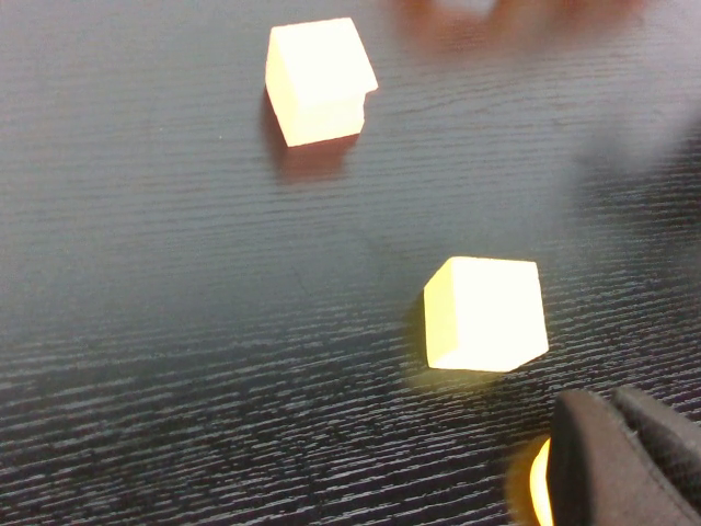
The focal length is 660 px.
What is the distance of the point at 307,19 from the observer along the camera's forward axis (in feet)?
1.14

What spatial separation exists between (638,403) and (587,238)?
0.24m

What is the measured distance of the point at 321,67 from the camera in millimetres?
287

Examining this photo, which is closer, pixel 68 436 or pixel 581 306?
pixel 68 436

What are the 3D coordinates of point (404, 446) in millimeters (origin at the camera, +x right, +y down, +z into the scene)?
(23, 69, 265)

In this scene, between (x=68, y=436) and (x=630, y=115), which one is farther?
(x=630, y=115)

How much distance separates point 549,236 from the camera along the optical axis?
0.32 metres

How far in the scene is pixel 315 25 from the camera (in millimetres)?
296

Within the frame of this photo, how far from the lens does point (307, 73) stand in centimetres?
28.4

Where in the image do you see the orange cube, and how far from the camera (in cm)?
(319, 80), 28.4 cm

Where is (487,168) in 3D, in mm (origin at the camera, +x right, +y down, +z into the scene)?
(71, -52, 330)

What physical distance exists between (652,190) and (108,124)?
0.886ft

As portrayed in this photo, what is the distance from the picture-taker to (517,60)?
1.195 ft

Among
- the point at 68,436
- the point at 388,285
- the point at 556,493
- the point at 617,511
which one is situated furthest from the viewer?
the point at 388,285

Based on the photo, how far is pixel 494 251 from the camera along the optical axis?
12.24 inches

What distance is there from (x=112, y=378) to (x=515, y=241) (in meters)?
0.19

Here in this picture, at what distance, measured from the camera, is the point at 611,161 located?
0.35 metres

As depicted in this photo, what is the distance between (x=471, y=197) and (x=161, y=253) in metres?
0.15
